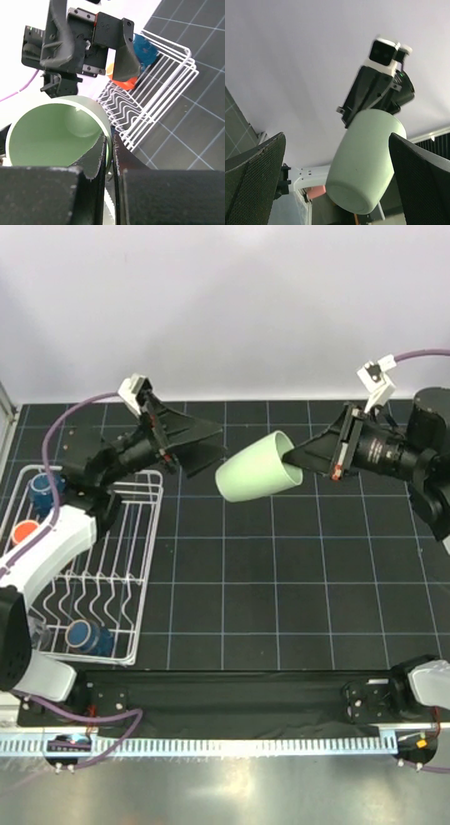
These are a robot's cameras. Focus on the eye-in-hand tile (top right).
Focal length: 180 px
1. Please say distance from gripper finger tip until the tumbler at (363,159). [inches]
1.9 in.
